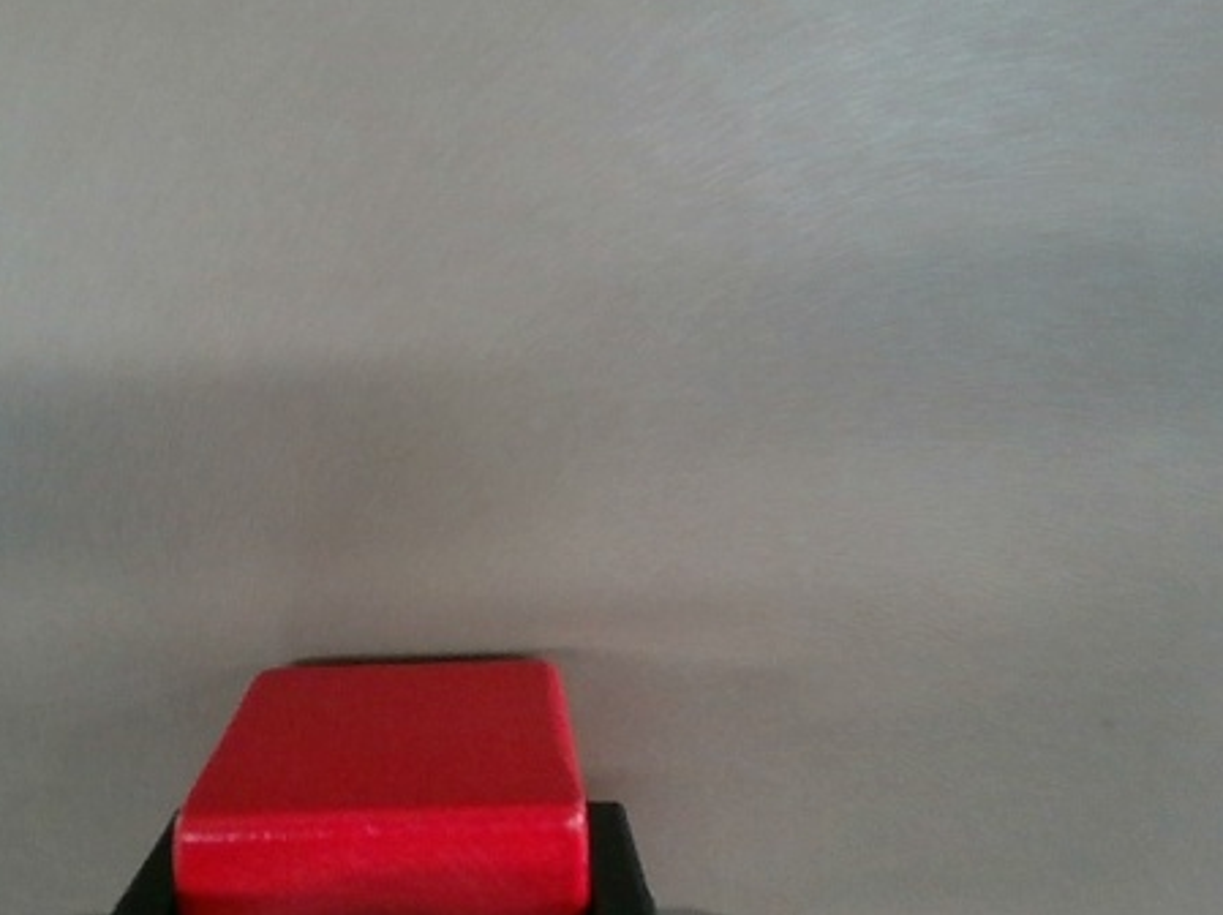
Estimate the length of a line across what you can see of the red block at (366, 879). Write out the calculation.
Real size ≈ 4.6 cm
Edges: (178, 879), (586, 879)
Apparent size = 586 − 178 = 408 px
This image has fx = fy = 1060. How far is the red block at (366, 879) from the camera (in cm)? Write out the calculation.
Depth = focal length × real size ÷ apparent size = 1060 × 4.6 ÷ 408 = 12.0 cm
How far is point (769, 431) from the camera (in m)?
0.162
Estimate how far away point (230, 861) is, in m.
0.119
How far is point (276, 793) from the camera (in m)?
0.124
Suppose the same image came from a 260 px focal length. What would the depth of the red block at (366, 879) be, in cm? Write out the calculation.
Depth = focal length × real size ÷ apparent size = 260 × 4.6 ÷ 408 = 2.9 cm
